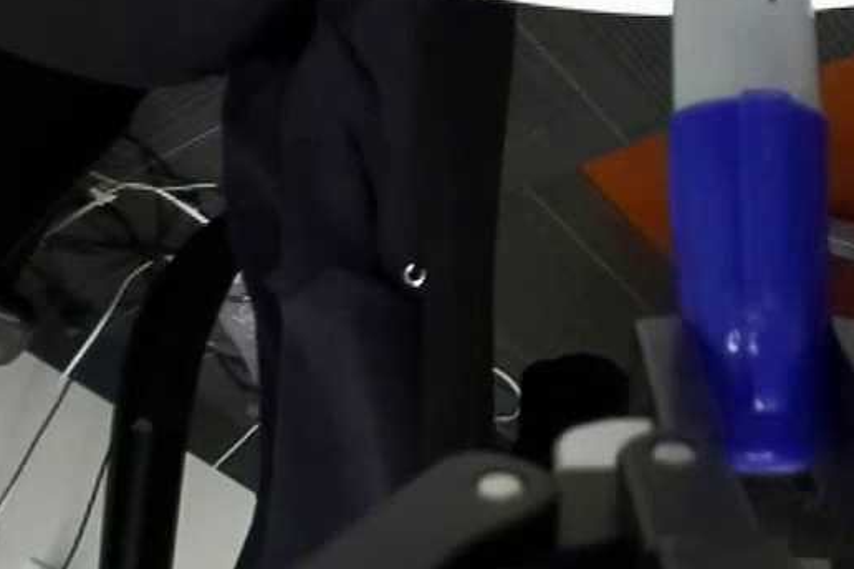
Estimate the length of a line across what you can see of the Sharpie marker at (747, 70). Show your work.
Actual span: about 2.0 cm
Opposite edges: (674, 72), (816, 70)
Span in pixels = sqrt((816 - 674)^2 + (72 - 70)^2) = 142 px
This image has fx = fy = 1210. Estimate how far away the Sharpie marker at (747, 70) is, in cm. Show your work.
Depth = focal length * actual span / span in pixels = 1210 * 2.0 / 142 = 17.0 cm
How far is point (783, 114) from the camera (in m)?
0.17
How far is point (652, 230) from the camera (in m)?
1.65
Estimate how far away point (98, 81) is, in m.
0.95
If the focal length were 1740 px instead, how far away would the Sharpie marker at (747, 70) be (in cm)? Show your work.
Depth = focal length * actual span / span in pixels = 1740 * 2.0 / 142 = 24.5 cm
